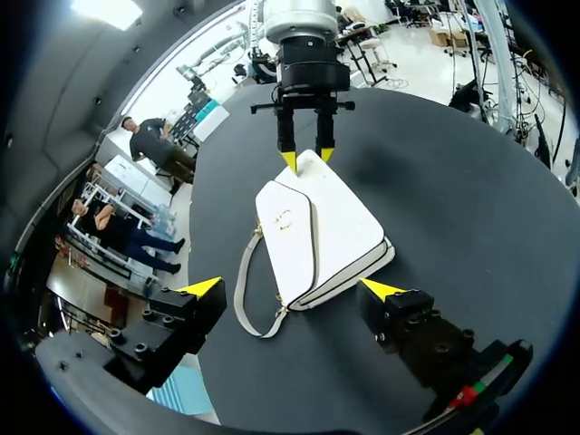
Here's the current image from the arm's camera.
Checking: how far is the bag near (326, 236) from my camera right now? Answer in cm. 20.1
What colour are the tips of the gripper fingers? The gripper fingertips are yellow.
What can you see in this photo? I can see a handbag on a round table, robot grippers, two people and a cluttered lab in the background.
How far does the point at (357, 258) lie from the point of view of this shot? Answer in cm. 16.7
Looking at this photo, what's the depth of the point at (424, 133)? Answer in cm. 24.8
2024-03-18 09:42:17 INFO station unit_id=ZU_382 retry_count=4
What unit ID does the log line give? It's ZU_382.
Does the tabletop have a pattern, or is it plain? The tabletop looks plain, with a dark, even surface.
So how far away from us is the point at (396, 137) in this picture? Answer in cm. 28.1
